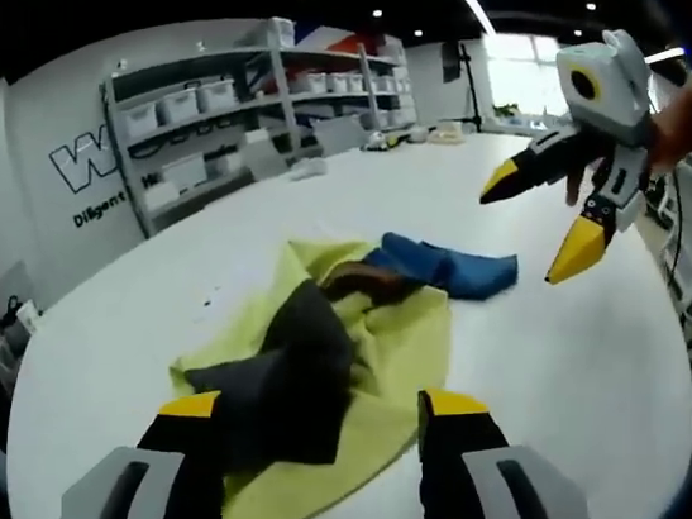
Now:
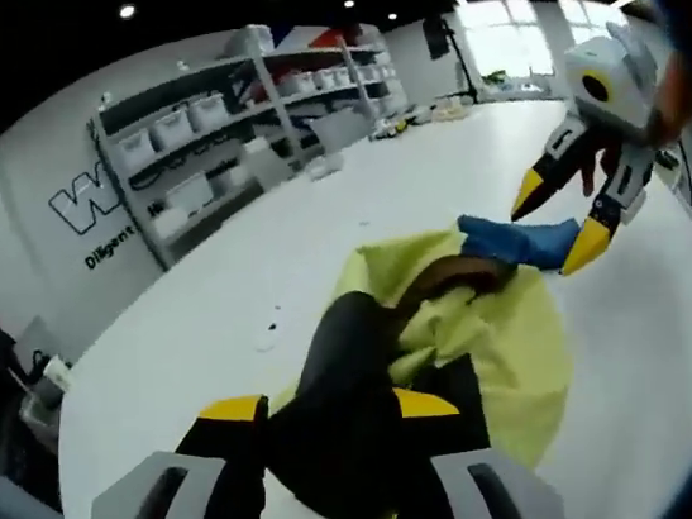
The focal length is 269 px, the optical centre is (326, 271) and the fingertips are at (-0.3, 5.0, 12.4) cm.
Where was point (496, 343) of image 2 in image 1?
[371, 351]
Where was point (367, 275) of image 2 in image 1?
[292, 268]
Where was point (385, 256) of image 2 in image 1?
[310, 254]
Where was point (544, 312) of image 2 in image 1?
[437, 333]
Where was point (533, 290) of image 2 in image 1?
[434, 312]
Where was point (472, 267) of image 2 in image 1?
[367, 274]
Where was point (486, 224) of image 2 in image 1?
[407, 243]
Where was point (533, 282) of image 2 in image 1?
[436, 305]
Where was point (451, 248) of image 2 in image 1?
[357, 255]
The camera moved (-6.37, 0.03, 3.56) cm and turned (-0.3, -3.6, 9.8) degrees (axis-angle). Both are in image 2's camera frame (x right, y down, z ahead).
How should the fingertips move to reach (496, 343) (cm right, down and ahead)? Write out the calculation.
Match in image 1: (371, 351)
Lens distortion: too large to triangulate
Depth by eye ≈ 16.9 cm
Right of the camera ≈ 12.8 cm
Down from the camera ≈ 5.5 cm
From the fingertips = (right, down, depth) − fingertips = (12.8, 5.5, 16.9) − (-0.3, 5.0, 12.4) = (13.1, 0.5, 4.5) cm
Between the fingers? no
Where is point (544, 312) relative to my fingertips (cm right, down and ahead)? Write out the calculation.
Match in image 1: (437, 333)
Lens distortion: too large to triangulate
Depth by eye ≈ 16.4 cm
Right of the camera ≈ 17.7 cm
Down from the camera ≈ 3.3 cm
From the fingertips = (right, down, depth) − fingertips = (17.7, 3.3, 16.4) − (-0.3, 5.0, 12.4) = (18.0, -1.7, 4.0) cm
Between the fingers? no
